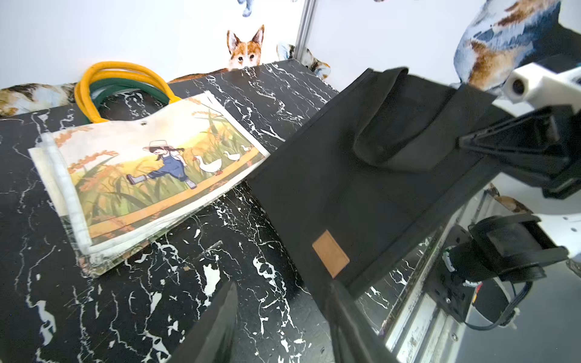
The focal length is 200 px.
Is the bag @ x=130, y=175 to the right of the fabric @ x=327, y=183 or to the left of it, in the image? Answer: left
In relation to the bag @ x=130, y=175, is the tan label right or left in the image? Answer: right
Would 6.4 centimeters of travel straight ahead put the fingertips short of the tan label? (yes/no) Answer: yes
